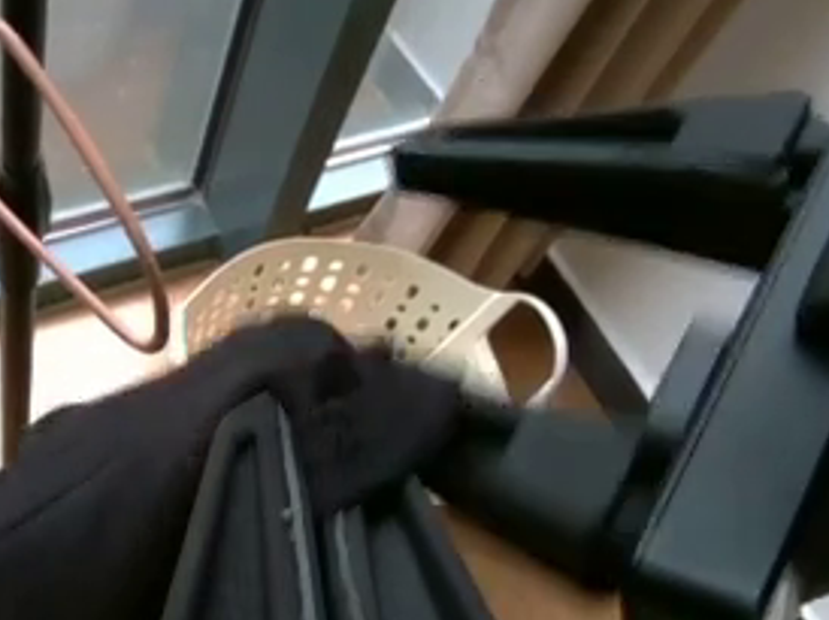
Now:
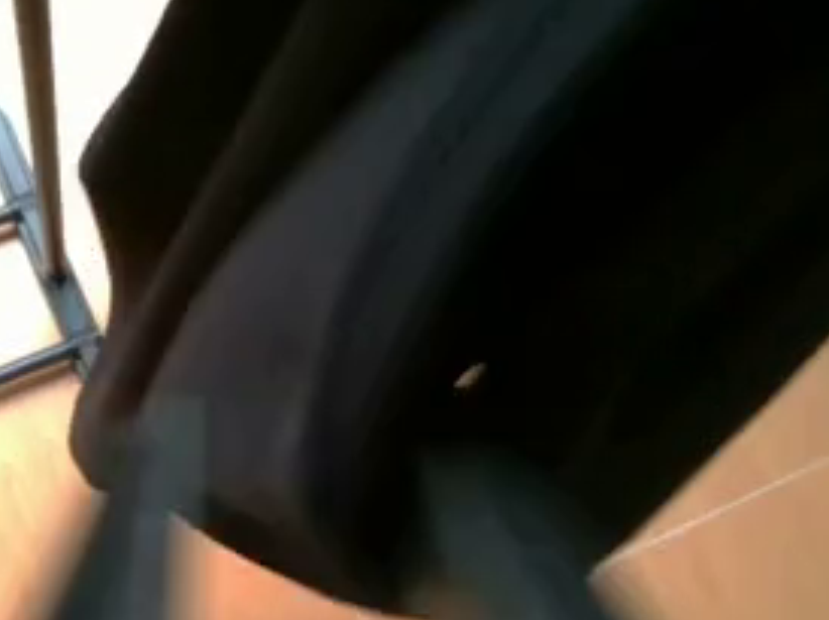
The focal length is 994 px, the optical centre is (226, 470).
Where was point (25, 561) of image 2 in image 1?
out of view
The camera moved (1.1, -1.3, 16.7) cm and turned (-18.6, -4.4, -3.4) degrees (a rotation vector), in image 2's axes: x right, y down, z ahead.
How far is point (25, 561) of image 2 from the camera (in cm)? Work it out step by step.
Match in image 1: out of view, so can't triangulate
Depth ~ 104.4 cm
